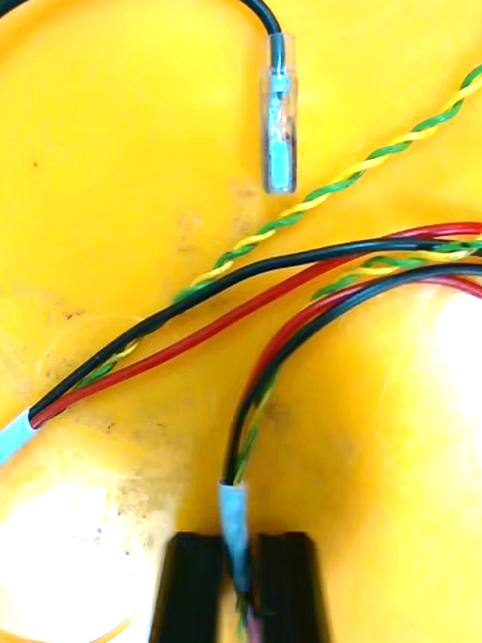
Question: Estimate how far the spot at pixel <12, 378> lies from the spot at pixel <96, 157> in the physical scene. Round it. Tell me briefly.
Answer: Estimated: 0.04 m.

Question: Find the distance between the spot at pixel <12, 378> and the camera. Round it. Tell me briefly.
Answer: Close to 0.09 m.

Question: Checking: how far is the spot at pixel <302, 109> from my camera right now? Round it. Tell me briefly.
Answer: Approximately 0.08 m.

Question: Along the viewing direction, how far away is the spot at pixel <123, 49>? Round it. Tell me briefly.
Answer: The spot at pixel <123, 49> sits about 0.07 m away.

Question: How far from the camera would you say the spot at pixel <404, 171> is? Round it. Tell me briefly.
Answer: Roughly 0.08 m.

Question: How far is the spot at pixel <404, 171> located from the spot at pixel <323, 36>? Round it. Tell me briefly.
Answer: It comes to 0.02 m.

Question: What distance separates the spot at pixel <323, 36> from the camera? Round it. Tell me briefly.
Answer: Depth: 0.07 m.

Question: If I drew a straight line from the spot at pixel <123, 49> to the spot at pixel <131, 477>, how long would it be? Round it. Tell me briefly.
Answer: They're about 0.07 m apart.

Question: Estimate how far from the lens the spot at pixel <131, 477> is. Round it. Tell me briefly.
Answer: Around 0.10 m.

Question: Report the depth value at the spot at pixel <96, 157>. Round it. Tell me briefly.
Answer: Roughly 0.08 m.

